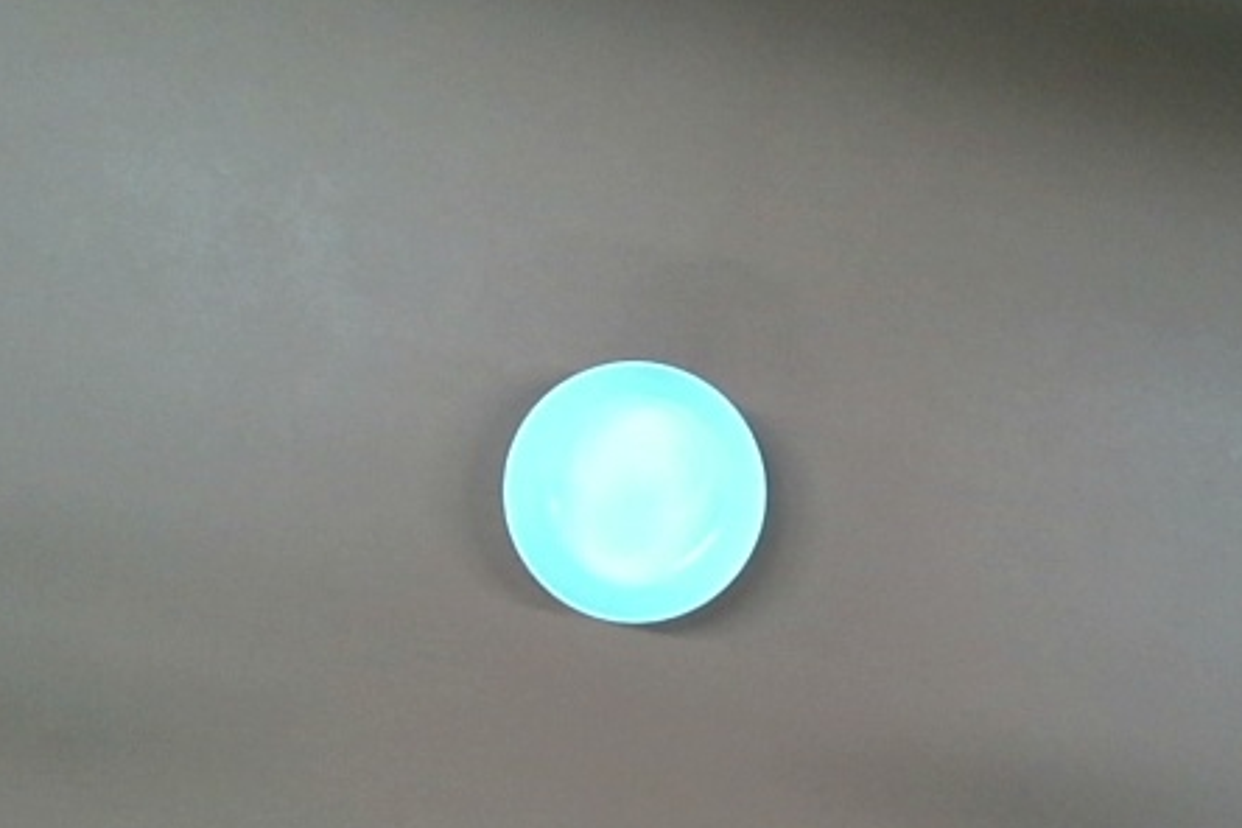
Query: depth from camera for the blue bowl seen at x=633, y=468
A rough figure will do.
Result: about 53cm
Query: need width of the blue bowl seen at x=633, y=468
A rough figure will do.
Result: about 12cm
